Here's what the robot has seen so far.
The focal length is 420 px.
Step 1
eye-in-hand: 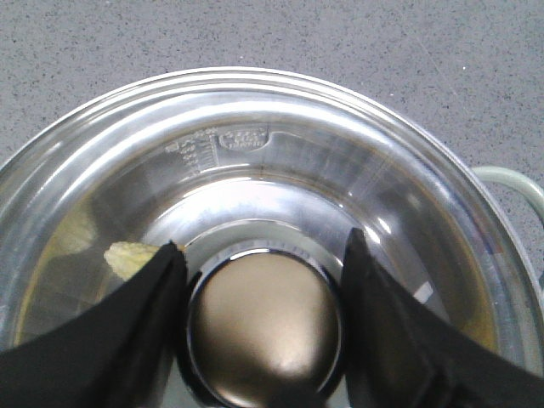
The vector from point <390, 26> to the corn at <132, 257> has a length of 30.7 centimetres.
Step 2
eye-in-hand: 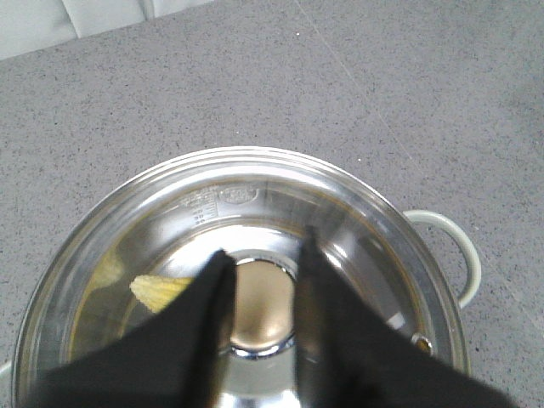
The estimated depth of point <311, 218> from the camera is 30.9 centimetres.
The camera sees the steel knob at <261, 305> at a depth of 17.8 centimetres.
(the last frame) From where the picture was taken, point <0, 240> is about 38.1 centimetres away.
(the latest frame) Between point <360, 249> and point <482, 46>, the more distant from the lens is point <482, 46>.
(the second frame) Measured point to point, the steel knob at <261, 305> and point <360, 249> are 13.4 centimetres apart.
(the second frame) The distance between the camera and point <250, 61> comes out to 49.9 centimetres.
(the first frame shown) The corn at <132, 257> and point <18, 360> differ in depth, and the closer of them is point <18, 360>.
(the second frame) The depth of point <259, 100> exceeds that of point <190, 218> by 16.6 centimetres.
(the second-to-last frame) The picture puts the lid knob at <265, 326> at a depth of 10.0 centimetres.
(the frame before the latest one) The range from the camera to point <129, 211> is 22.7 centimetres.
